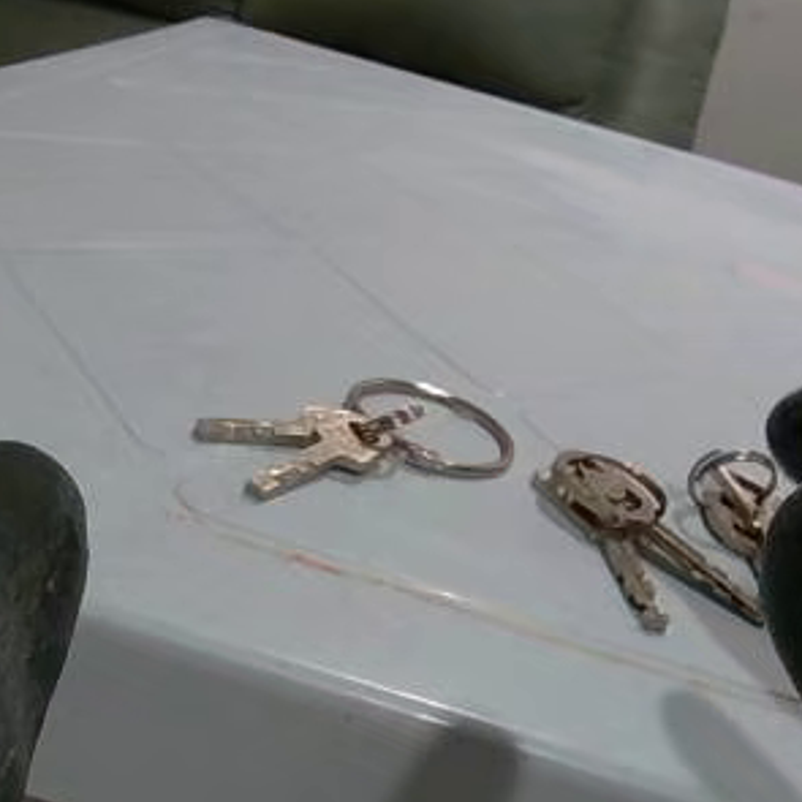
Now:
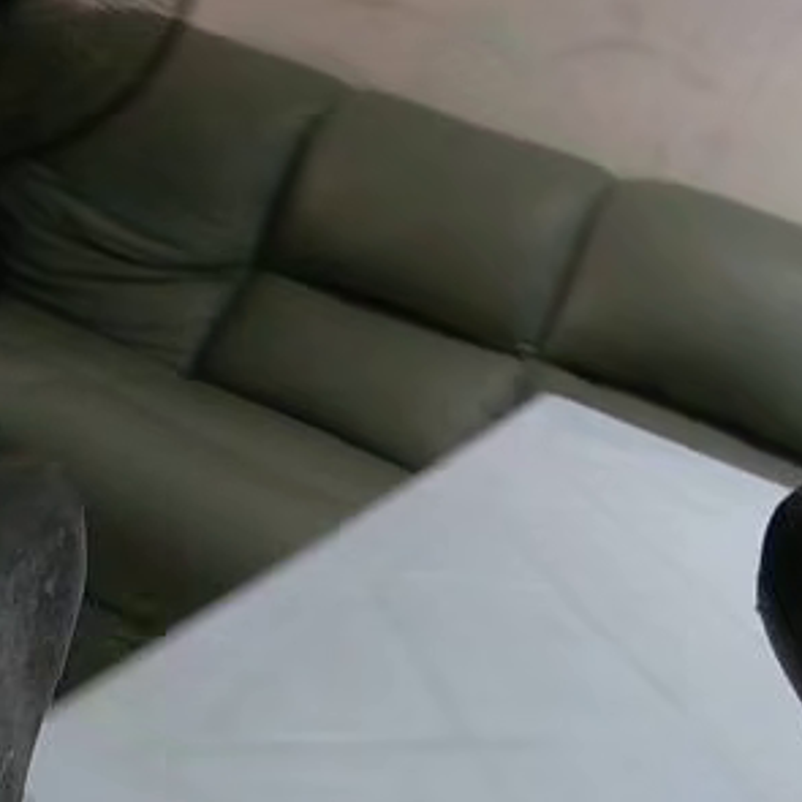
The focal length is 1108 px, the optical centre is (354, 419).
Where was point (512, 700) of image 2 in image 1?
[63, 225]
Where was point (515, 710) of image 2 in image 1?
[64, 233]
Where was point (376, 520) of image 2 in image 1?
out of view
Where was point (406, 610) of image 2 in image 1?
out of view
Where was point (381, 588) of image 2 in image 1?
out of view
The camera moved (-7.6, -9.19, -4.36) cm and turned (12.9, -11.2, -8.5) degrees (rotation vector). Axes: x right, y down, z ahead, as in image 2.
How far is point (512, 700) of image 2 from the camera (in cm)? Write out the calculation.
Match in image 1: (63, 225)
Lens distortion: small
With the camera's turn undone = (63, 225) rotated by (-12.9, 11.2, 8.5) degrees = (301, 455)
Shift in y = 455 − 700 = -245 px
Pixels from centre = 455 − 419 = 36 px
Depth = (focal length × move down − pixels from centre × move ahead) / shift = (1108 × (-9.19) − 36 × (-4.36)) / (-245) = (-10182.52 − (-156.96)) / (-245) = -10025.56 / (-245) = 40.9 cm
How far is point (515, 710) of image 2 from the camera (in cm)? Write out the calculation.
Match in image 1: (64, 233)
Lens distortion: small
With the camera's turn undone = (64, 233) rotated by (-12.9, 11.2, 8.5) degrees = (300, 463)
Shift in y = 463 − 710 = -247 px
Pixels from centre = 463 − 419 = 44 px
Depth = (focal length × move down − pixels from centre × move ahead) / shift = (1108 × (-9.19) − 44 × (-4.36)) / (-247) = (-10182.52 − (-191.84)) / (-247) = -9990.68 / (-247) = 40.4 cm
